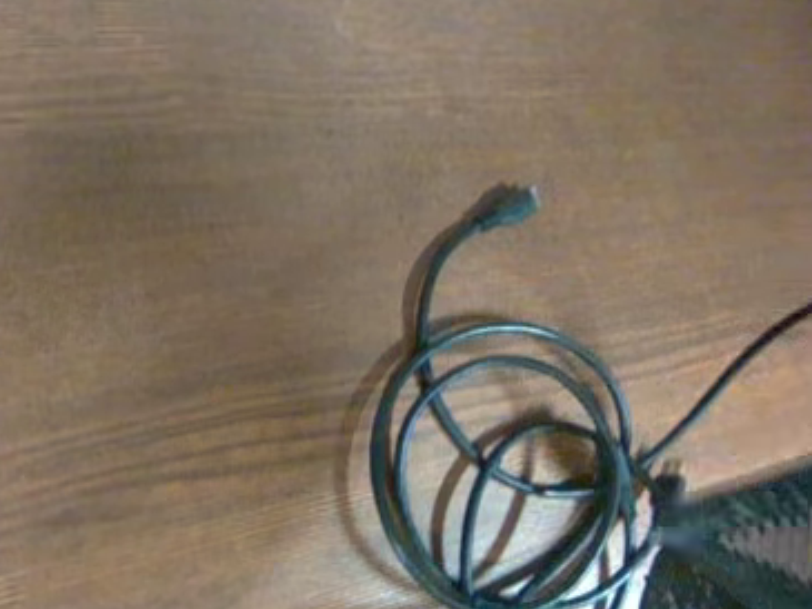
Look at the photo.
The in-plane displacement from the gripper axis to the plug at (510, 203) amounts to 11 centimetres right and 5 centimetres down.
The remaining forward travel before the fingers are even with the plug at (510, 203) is 32 centimetres.
